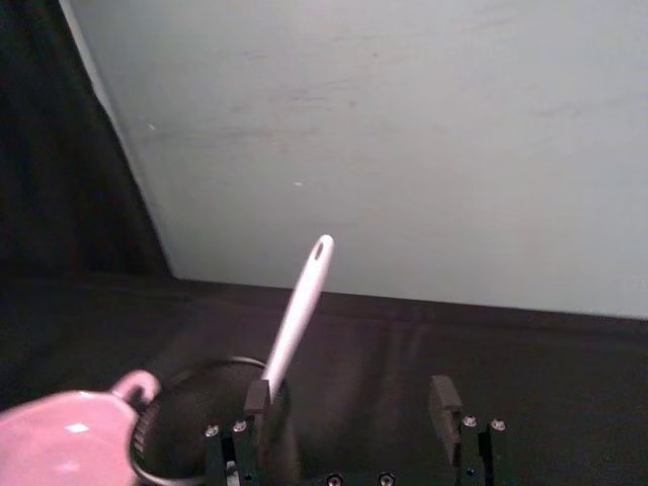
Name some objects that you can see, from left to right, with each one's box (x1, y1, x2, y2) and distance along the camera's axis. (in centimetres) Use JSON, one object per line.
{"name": "pink bowl", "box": [0, 371, 159, 486], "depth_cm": 30.9}
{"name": "black mesh pen holder", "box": [130, 357, 300, 486], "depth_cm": 24.2}
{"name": "white handled utensil", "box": [262, 235, 334, 400], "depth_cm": 22.3}

